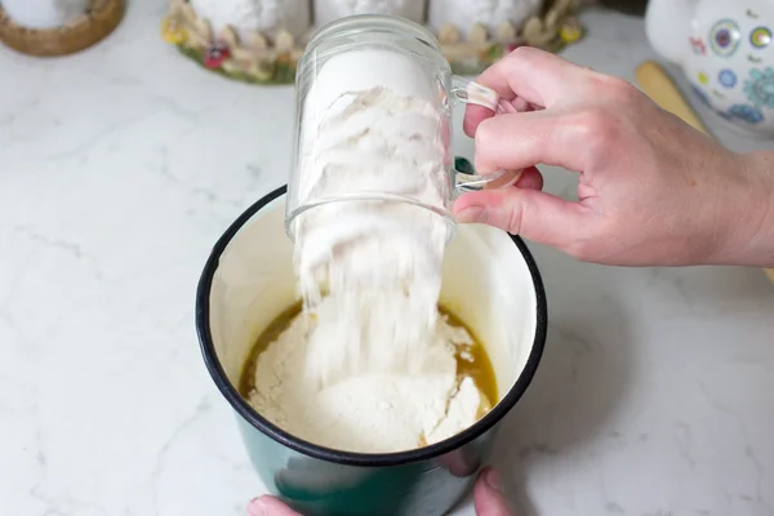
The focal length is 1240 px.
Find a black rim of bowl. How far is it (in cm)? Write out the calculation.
Pixel: (348, 454)
Edge pixels: (199, 338), (519, 397)
Span in pixels = √((519 - 199)² + (397 - 338)²) = 325 px
Actual span ≈ 16.2 cm
Depth = focal length · actual span / span in pixels = 1240 · 16.2 / 325 = 61.8 cm
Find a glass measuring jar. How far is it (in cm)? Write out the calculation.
Pixel: (381, 119)
Edge pixels: (350, 18), (450, 235)
Span in pixels = √((450 - 350)² + (235 - 18)²) = 239 px
Actual span ≈ 11.8 cm
Depth = focal length · actual span / span in pixels = 1240 · 11.8 / 239 = 61.2 cm
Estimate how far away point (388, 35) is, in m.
0.648
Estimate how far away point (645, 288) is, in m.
0.836
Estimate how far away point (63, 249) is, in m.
0.834
